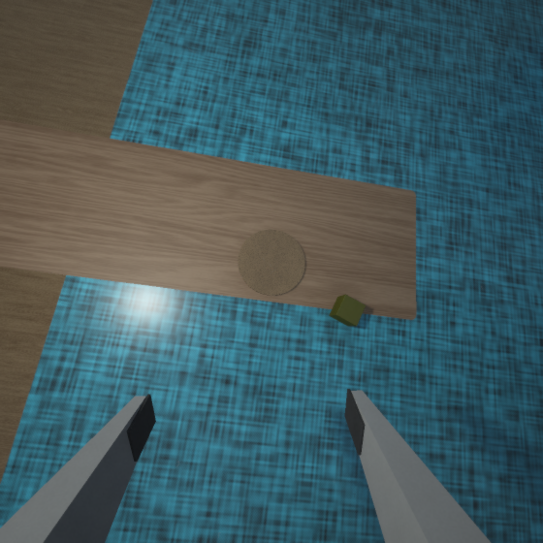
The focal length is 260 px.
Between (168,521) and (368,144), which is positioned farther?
(368,144)

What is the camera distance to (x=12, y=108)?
45.77 inches

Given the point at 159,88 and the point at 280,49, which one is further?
the point at 280,49

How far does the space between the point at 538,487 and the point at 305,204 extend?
1.689 ft

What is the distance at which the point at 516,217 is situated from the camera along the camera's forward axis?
1.477 feet

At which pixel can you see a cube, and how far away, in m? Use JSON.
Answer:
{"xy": [347, 310], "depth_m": 0.351}

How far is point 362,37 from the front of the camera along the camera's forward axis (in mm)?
497

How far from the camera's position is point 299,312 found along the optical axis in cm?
37.6

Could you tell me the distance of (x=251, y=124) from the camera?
0.431 metres

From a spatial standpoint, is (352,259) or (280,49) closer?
(352,259)

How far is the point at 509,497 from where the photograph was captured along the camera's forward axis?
35.5 centimetres

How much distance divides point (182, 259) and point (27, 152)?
27.6 cm

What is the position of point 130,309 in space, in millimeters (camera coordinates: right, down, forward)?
(-189, 51, 352)

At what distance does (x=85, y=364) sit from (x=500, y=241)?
0.649 metres

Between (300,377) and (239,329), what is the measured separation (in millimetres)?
106

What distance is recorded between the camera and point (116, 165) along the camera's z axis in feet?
1.283

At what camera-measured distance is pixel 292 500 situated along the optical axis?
0.326m

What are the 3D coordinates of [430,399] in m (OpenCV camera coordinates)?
(0.224, 0.182, 0.370)
